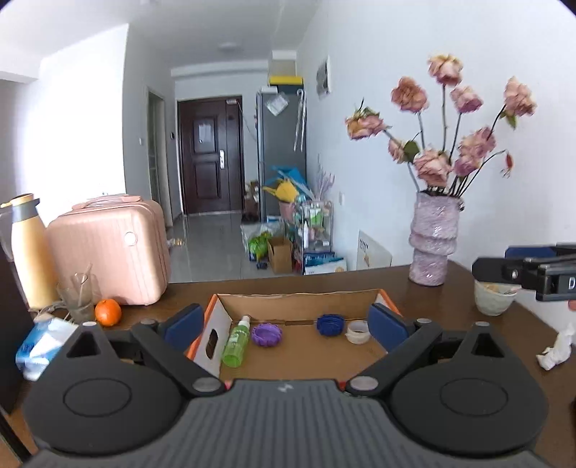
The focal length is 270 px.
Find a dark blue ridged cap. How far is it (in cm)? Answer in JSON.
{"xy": [329, 324], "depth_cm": 48.5}
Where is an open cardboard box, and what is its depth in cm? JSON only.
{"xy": [295, 300], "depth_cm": 50.8}
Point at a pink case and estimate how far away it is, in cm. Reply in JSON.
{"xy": [111, 248], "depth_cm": 49.6}
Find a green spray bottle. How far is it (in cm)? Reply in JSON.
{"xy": [236, 341], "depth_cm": 42.3}
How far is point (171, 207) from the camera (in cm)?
416.2
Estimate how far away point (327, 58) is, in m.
1.894
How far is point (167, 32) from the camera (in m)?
2.268
